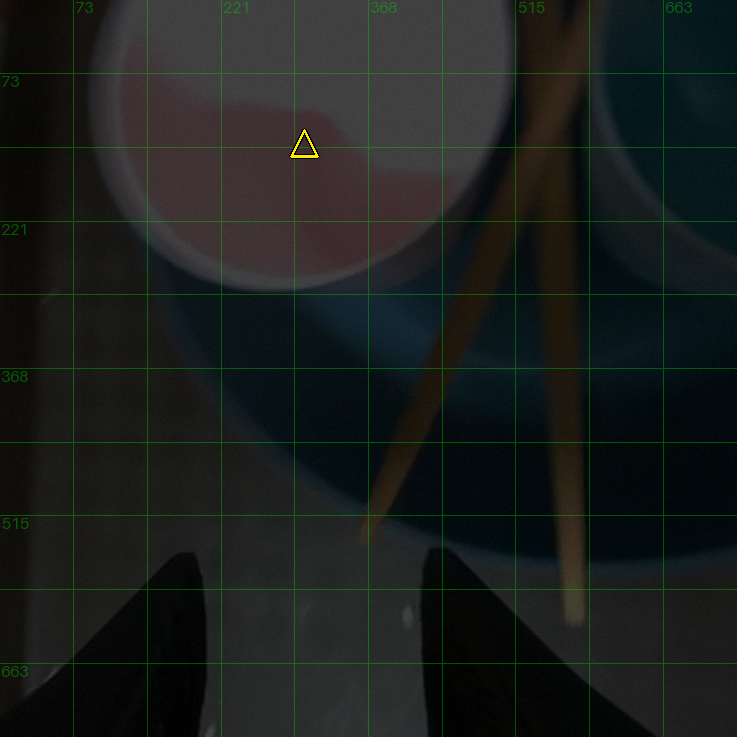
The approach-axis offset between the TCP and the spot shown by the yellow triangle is 0.065 metres.
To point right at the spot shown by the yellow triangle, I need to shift 0.001 metres to the right and 0.056 metres up.
